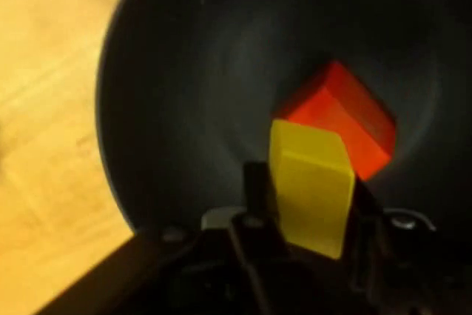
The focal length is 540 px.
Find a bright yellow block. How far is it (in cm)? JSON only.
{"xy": [309, 161], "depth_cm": 14.6}
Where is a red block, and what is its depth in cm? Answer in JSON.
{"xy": [332, 105], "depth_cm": 21.0}
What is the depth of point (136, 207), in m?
0.21
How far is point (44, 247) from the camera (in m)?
0.30
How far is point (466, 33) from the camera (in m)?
0.21
